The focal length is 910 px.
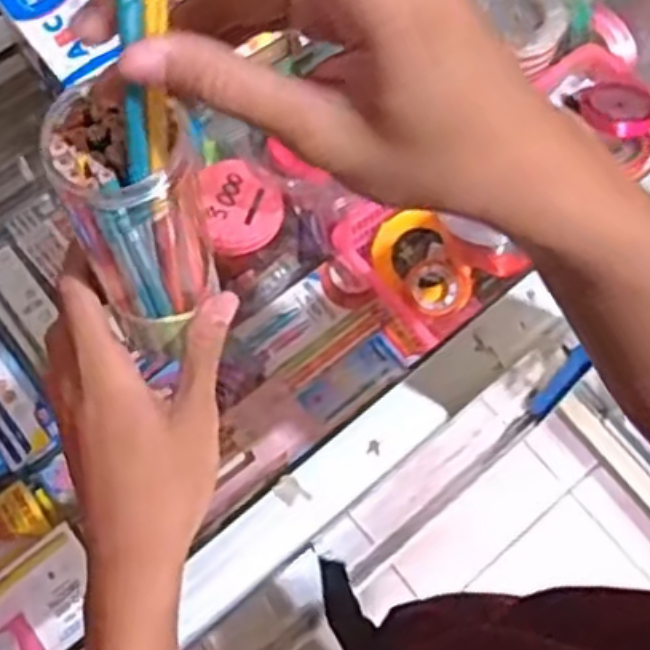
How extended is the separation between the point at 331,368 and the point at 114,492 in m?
0.33

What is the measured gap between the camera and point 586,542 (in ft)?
4.06

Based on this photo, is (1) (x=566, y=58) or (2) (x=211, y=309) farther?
(1) (x=566, y=58)

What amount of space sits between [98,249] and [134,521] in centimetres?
12.4

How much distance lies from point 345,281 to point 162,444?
0.35 m

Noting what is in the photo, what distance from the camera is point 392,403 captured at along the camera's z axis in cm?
48.4

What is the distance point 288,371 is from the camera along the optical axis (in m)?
0.72

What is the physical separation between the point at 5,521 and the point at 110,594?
0.954ft

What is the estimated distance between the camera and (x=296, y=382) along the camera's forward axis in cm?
71.4

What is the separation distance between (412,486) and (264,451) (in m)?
0.67

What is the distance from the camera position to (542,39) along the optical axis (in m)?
0.74

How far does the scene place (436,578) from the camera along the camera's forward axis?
1.42m

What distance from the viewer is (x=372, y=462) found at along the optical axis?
18.56 inches

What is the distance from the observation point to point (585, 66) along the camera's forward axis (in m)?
0.78

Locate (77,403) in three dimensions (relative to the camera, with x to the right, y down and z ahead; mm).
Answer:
(-114, 36, 420)

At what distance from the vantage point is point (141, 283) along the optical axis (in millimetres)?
399

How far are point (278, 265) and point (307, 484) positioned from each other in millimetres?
281

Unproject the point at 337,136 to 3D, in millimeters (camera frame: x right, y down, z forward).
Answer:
(4, -55, 262)

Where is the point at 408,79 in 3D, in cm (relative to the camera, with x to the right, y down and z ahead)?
(2.2, -6.6, 24.1)

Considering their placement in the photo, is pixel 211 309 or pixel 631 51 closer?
pixel 211 309
